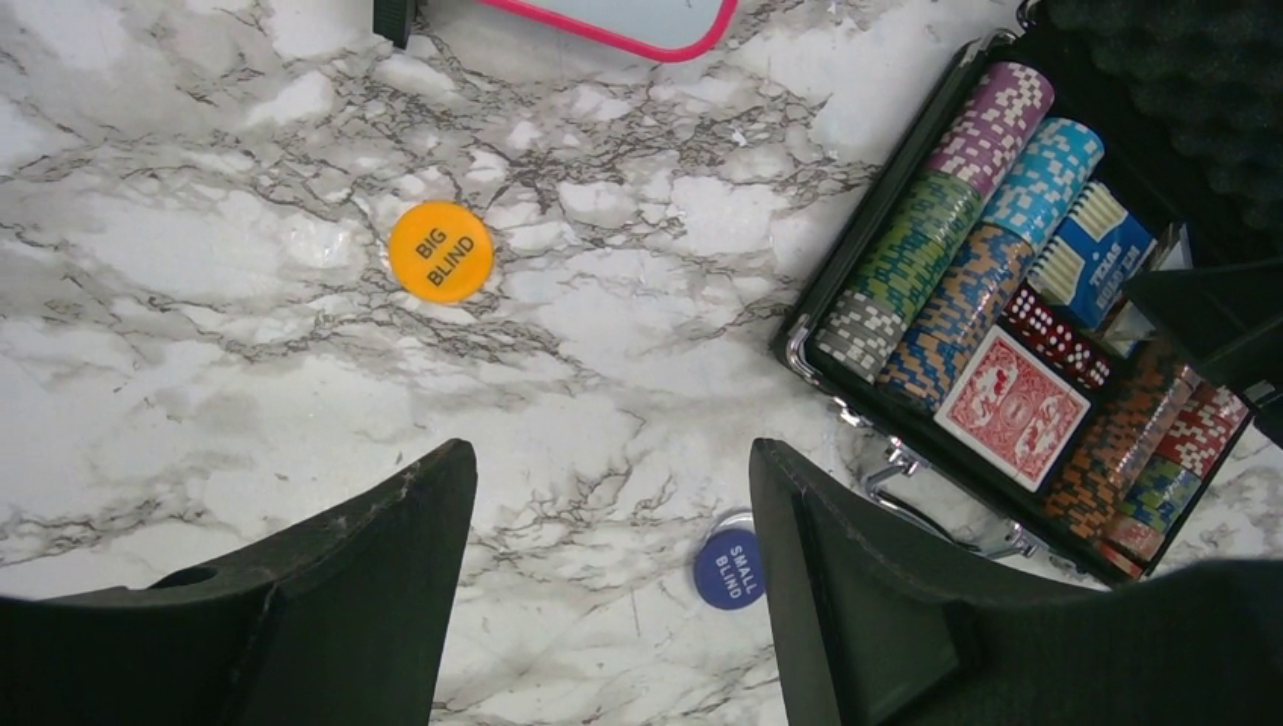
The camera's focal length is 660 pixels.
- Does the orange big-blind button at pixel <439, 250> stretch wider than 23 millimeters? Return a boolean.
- True
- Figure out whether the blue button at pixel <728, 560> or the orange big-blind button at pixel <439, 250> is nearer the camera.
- The orange big-blind button
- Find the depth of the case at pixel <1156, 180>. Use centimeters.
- 35.9 centimeters
